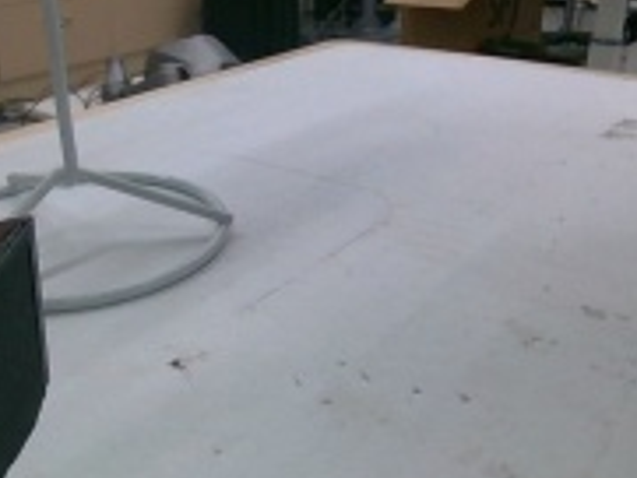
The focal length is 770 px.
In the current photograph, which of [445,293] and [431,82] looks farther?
[431,82]

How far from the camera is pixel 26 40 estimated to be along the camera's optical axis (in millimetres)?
2801

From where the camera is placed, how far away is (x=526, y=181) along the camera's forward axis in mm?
396

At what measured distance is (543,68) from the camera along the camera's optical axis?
2.073ft

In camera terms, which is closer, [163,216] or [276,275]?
[276,275]

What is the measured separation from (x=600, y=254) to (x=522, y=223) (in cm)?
3.9

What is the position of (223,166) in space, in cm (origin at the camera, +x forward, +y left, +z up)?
(40.8, 5.1, 3.9)

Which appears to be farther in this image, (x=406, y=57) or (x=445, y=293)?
(x=406, y=57)

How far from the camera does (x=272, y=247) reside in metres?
0.319

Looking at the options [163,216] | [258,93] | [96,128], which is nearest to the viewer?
[163,216]

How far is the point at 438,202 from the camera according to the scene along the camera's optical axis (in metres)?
0.368

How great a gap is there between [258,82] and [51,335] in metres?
0.364

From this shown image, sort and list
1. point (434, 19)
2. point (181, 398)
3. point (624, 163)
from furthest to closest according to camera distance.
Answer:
point (434, 19) → point (624, 163) → point (181, 398)

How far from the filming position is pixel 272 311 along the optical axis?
27.2cm

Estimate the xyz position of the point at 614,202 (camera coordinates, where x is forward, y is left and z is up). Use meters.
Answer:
(0.372, -0.140, 0.018)

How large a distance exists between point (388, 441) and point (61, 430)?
0.091m

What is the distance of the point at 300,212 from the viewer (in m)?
0.354

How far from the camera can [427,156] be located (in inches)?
16.88

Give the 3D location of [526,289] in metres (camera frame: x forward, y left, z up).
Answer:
(0.290, -0.077, -0.019)

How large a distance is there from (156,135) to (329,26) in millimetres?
3254

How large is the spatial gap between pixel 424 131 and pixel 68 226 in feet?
0.751

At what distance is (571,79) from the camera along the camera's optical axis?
0.600 m

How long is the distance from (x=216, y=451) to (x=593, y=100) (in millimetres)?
431
